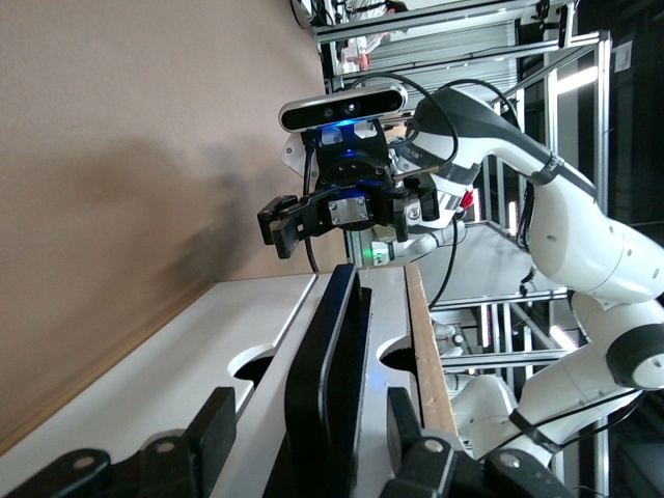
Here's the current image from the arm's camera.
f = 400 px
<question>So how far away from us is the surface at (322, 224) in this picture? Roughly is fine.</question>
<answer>The surface at (322, 224) sits about 36 centimeters away.</answer>
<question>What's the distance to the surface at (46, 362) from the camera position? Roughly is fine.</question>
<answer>The surface at (46, 362) sits about 21 centimeters away.</answer>
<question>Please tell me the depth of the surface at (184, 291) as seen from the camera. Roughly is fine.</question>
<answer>Around 36 centimeters.</answer>
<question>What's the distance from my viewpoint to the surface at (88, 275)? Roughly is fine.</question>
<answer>Roughly 25 centimeters.</answer>
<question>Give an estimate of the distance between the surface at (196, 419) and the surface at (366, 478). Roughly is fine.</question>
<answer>About 6 centimeters, straight-line.</answer>
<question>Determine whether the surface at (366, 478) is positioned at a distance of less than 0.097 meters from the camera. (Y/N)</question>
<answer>N.</answer>
